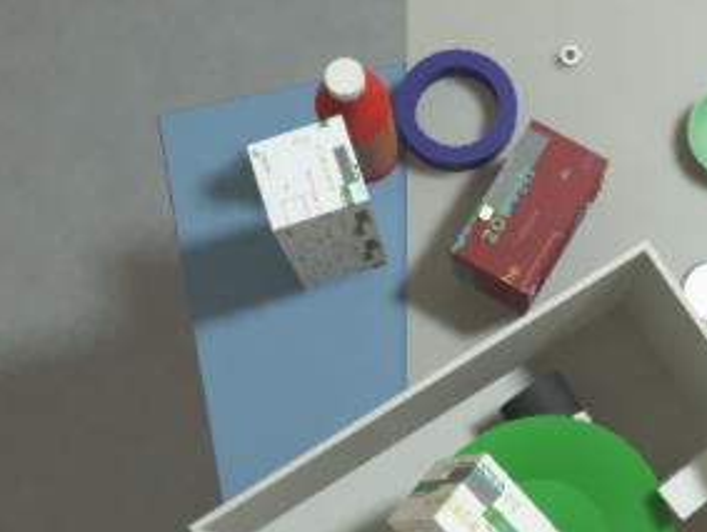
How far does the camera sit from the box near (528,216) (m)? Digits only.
1.076

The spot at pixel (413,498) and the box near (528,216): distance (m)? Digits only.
0.278

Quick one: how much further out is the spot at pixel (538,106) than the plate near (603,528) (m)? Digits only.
0.174

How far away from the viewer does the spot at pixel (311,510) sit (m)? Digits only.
1.108

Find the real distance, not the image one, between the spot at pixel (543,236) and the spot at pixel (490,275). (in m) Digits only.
0.054

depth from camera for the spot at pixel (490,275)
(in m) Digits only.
1.071

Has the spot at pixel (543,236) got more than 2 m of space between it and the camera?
nope

